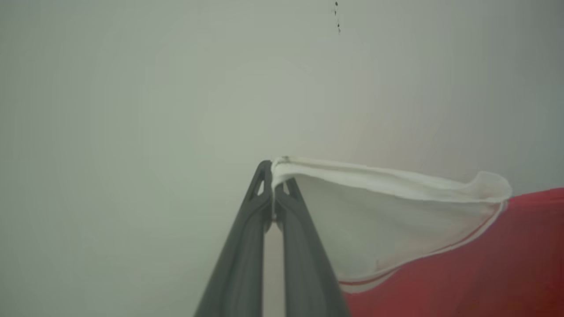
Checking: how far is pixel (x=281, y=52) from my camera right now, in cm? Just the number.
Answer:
31.0
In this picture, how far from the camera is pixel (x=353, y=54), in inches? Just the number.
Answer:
11.6
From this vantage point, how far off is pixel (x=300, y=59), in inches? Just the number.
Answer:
12.2
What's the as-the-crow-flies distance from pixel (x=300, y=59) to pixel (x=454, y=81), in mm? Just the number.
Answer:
252
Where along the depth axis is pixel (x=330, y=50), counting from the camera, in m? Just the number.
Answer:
0.304
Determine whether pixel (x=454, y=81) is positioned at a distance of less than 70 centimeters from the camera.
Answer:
Yep
